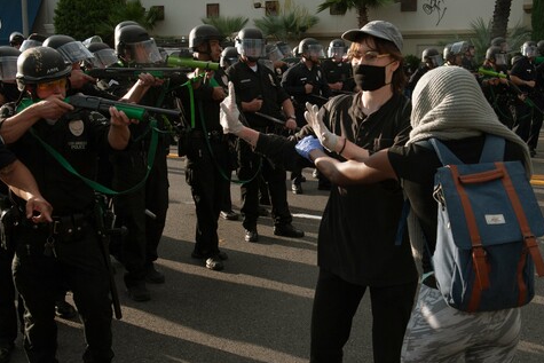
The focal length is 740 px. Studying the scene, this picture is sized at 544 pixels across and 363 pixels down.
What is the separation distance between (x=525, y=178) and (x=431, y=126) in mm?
385

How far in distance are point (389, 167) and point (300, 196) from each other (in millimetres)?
6917

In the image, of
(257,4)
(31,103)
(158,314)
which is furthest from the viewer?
(257,4)

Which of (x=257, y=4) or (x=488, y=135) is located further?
(x=257, y=4)

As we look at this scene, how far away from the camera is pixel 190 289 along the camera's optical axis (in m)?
6.04

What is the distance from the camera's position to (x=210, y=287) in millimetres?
6068

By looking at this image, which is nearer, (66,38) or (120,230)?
(120,230)

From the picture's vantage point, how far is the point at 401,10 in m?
26.7

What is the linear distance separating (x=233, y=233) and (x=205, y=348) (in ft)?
10.3

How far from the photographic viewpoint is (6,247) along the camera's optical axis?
154 inches

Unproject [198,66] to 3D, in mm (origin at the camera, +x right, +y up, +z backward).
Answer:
(-637, 995, -6446)

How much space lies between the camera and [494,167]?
8.74 ft

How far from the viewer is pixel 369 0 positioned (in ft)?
82.5

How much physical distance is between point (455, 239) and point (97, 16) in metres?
29.4

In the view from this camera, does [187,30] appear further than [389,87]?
Yes

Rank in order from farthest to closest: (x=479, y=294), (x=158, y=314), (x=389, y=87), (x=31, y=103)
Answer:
1. (x=158, y=314)
2. (x=31, y=103)
3. (x=389, y=87)
4. (x=479, y=294)

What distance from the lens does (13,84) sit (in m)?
5.07

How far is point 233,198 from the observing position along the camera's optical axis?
9722 mm

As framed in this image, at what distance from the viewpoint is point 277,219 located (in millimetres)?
7692

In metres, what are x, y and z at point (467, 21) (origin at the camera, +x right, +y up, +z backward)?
(6.69, 5.48, -25.66)

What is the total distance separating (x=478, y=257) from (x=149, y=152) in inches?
142

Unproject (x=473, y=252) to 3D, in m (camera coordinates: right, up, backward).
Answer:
(0.69, -0.24, -2.57)

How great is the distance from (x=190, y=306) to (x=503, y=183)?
135 inches
